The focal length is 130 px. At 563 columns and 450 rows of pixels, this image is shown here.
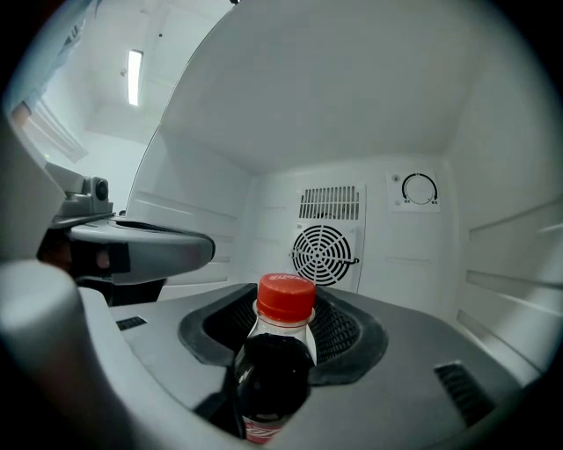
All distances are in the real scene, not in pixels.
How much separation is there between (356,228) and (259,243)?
6.75 inches

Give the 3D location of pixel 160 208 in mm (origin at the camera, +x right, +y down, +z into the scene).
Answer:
(-186, -16, 158)

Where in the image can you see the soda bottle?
[276, 370]

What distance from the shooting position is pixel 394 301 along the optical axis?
0.12 metres

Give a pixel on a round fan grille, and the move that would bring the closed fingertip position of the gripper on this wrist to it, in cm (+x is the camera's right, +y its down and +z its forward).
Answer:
(323, 254), offset (6.4, -0.2, 7.8)

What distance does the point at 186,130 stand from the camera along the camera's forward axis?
0.15 meters

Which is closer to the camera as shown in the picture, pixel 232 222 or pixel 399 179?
pixel 399 179

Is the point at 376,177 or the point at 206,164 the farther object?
the point at 206,164

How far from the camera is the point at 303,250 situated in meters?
0.20

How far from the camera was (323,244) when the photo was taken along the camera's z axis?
0.19 m

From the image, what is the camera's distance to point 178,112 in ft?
0.38

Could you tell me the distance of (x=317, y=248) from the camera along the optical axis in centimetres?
19.0

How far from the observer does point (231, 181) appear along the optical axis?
0.25 meters

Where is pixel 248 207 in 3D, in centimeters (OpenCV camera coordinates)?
(-7.7, -2.5, 28.4)

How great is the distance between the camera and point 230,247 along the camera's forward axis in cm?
26.1

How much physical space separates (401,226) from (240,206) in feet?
0.93

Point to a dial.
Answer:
(419, 188)

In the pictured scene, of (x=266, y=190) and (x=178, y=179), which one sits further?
(x=266, y=190)

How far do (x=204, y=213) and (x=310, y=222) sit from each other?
0.18 metres

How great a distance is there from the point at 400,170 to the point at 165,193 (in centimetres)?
34.7
